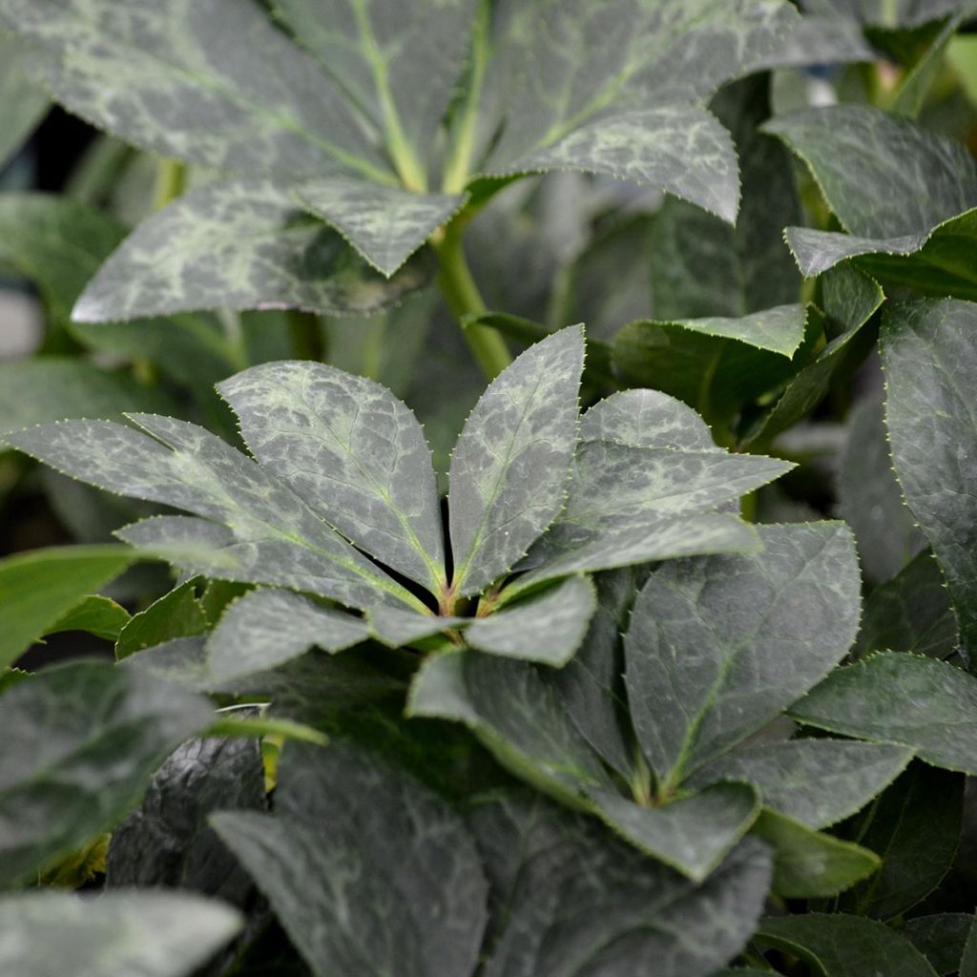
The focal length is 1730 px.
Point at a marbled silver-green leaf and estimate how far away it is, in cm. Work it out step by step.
Location: (214, 496)
Endpoints: (27, 429), (413, 605)
Size in the image = √((413 − 27)² + (605 − 429)²) = 424 px
True size ≈ 11.9 cm
Depth = focal length × true size ÷ size in the image = 1730 × 11.9 ÷ 424 = 48.6 cm
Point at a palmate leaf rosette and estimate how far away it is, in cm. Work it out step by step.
Location: (694, 710)
Endpoints: (412, 698), (908, 745)
Size in the image = √((908 − 412)² + (745 − 698)²) = 498 px
True size ≈ 13.8 cm
Depth = focal length × true size ÷ size in the image = 1730 × 13.8 ÷ 498 = 47.9 cm
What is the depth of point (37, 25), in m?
0.673
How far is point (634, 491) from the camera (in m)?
0.500
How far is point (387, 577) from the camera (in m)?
0.498
